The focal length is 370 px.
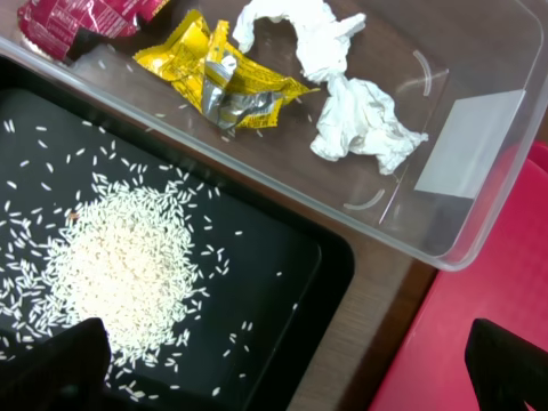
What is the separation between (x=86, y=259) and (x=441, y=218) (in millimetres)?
242

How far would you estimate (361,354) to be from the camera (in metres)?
0.317

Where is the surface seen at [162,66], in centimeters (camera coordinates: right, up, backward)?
(-7.4, 9.2, -24.9)

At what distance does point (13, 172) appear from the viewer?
0.241 meters

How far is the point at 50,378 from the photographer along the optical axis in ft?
0.247

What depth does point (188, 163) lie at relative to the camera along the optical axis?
260 millimetres

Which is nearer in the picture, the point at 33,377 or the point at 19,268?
the point at 33,377

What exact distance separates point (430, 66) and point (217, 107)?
19.2 cm

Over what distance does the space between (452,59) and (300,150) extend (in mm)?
150

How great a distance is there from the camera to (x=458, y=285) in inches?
13.11

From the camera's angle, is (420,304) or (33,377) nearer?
(33,377)

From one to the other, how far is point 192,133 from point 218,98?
0.046 m

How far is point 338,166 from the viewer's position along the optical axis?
0.968 feet

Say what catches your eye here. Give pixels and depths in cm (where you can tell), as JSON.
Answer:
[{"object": "clear tub", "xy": [501, 195]}, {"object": "black tray", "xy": [307, 247], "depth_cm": 29.4}]

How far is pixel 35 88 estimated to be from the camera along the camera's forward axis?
23.5cm

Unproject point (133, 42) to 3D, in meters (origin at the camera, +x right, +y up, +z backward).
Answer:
(-0.094, 0.109, -0.251)

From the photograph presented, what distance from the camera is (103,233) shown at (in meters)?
0.256

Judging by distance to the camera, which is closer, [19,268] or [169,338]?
[19,268]
